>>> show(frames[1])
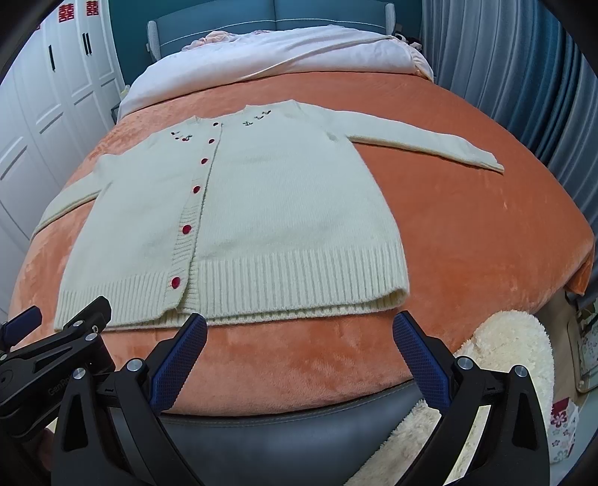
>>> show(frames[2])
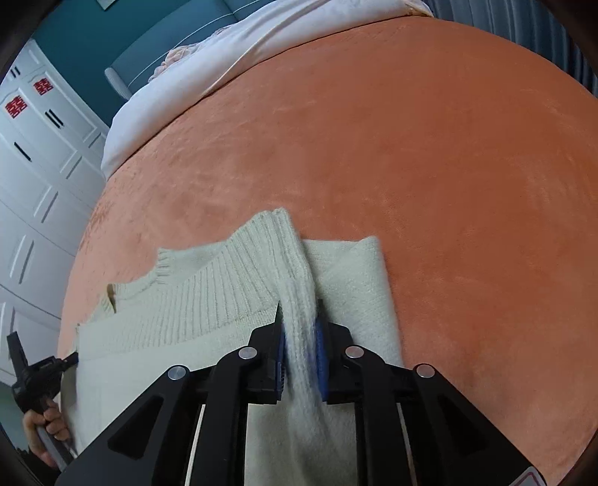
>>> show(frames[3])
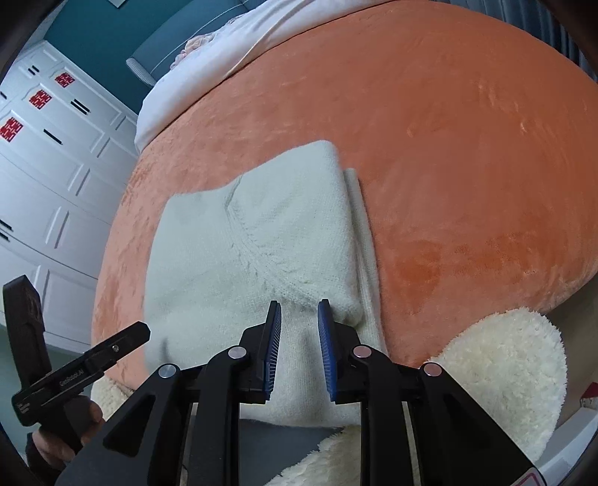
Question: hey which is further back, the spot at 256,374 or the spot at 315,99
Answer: the spot at 315,99

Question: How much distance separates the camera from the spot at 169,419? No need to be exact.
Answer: approx. 5 cm

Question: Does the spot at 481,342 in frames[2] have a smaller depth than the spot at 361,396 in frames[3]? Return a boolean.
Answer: false

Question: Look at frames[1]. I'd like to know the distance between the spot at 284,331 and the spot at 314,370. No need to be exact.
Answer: approx. 5 cm

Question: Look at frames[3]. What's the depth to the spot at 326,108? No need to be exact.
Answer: approx. 32 cm

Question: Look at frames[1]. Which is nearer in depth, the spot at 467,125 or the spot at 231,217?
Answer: the spot at 231,217

